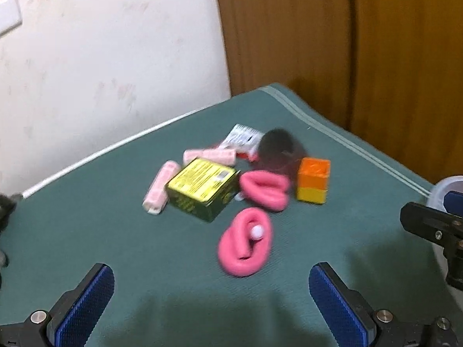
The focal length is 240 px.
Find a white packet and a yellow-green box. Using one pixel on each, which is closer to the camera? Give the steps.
White packet: pixel (241, 137), depth ~ 31.5 cm
Yellow-green box: pixel (202, 187), depth ~ 25.7 cm
Depths: 25.7 < 31.5
Closer: yellow-green box
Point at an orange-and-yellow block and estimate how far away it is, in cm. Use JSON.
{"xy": [313, 180], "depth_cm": 23.3}
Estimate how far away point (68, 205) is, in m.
0.307
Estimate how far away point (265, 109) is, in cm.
39.3
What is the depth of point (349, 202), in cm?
24.3
